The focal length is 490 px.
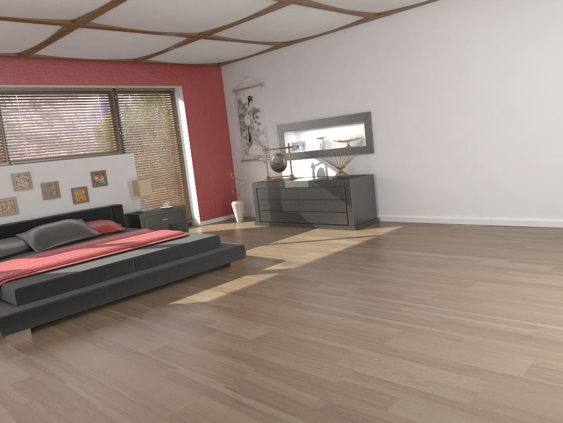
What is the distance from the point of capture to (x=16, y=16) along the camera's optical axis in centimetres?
399

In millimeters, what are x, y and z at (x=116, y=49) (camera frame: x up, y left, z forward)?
(1774, 1816, 5359)

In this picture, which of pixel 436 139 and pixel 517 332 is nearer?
pixel 517 332

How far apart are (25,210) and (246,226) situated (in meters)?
2.81

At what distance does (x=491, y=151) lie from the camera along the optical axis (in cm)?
507

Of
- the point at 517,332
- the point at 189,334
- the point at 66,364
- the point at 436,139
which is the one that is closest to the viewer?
the point at 517,332

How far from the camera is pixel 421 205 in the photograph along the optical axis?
5737 millimetres

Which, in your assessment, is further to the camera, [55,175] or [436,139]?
[55,175]

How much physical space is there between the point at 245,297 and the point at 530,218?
3114mm

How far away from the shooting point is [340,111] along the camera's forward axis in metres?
6.30

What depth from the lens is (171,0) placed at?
3.97 metres

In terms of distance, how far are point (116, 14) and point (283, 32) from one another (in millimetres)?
1903

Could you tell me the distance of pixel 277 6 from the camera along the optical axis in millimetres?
4530

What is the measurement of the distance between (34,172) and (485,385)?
531 centimetres

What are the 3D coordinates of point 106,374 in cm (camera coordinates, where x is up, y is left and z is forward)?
(-87, 93, 259)

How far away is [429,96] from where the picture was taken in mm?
5432

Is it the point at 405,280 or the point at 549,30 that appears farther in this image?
the point at 549,30

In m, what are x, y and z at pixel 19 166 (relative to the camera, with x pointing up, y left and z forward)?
(0.51, 2.98, 5.54)

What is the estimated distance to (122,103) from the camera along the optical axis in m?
6.73

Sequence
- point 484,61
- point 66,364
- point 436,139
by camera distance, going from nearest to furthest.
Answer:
1. point 66,364
2. point 484,61
3. point 436,139

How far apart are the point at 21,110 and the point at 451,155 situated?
505 centimetres

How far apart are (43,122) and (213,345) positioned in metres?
4.46

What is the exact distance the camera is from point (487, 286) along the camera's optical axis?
3.29m
